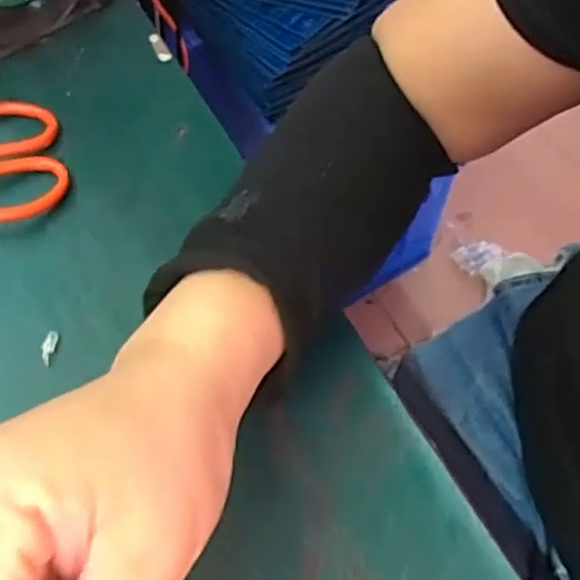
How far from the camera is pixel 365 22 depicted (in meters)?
0.767

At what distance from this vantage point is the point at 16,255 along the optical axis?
337 millimetres

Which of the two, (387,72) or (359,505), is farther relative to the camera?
(387,72)

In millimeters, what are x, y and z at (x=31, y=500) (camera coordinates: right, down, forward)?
(-62, 50, 164)

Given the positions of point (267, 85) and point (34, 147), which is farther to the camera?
point (267, 85)

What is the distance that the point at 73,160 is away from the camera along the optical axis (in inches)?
14.50

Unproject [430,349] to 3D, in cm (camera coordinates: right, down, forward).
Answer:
(9.6, 4.0, 51.0)

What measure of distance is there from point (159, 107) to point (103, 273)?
115 mm

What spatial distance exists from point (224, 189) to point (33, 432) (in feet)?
0.693

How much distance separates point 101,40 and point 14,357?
0.733 feet

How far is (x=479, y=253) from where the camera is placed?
1312 mm

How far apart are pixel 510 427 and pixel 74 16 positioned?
367 millimetres

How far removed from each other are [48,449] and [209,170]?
223 millimetres

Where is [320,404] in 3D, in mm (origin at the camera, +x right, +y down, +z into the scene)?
(11, 47, 297)

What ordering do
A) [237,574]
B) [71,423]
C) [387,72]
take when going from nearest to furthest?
[71,423] → [237,574] → [387,72]

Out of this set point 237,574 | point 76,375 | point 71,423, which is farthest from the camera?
point 76,375

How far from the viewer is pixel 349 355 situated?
0.998ft

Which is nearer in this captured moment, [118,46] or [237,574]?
[237,574]

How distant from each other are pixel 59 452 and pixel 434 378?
0.329 m

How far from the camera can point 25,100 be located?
0.381 meters

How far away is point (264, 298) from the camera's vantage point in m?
0.241

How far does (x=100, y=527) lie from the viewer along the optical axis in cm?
17.1

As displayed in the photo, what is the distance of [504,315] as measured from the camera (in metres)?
0.454
